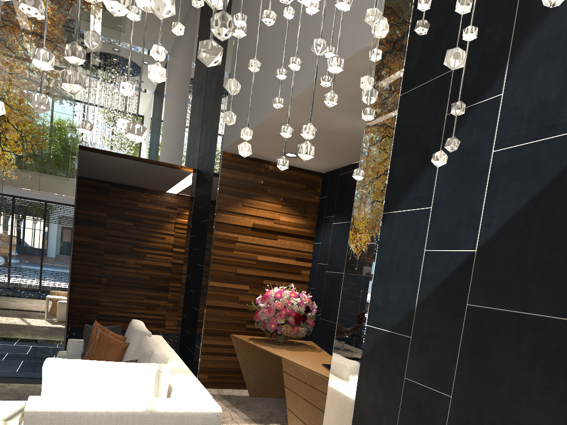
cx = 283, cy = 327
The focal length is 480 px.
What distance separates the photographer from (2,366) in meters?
5.66

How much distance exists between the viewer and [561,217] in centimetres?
145

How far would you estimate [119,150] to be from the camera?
20.7 ft

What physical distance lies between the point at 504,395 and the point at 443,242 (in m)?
0.67

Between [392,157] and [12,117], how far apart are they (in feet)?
15.0

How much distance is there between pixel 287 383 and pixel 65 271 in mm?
3690

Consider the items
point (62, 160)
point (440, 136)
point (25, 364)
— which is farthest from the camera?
point (25, 364)

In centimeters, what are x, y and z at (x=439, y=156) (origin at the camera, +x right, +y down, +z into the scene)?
(36, -39, 109)

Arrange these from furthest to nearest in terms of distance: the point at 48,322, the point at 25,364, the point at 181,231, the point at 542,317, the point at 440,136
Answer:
the point at 181,231 → the point at 48,322 → the point at 25,364 → the point at 440,136 → the point at 542,317

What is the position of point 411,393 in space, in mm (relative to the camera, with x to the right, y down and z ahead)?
(549, 283, 2044)

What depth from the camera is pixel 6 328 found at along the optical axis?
6115mm

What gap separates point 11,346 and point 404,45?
586 cm

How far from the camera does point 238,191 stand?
5.59 meters

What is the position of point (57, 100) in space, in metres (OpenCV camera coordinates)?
(-2.44, -2.44, 5.16)

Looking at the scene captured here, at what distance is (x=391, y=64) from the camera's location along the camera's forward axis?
2377 mm

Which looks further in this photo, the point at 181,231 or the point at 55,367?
the point at 181,231

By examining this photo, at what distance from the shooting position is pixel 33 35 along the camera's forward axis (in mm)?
4989

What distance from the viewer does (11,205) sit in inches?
234

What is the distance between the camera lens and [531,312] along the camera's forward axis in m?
1.52

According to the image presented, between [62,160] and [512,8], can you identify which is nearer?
[512,8]

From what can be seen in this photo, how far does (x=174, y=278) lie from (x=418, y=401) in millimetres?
8264

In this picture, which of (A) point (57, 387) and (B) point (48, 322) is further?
(B) point (48, 322)

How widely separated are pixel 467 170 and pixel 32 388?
15.4 ft
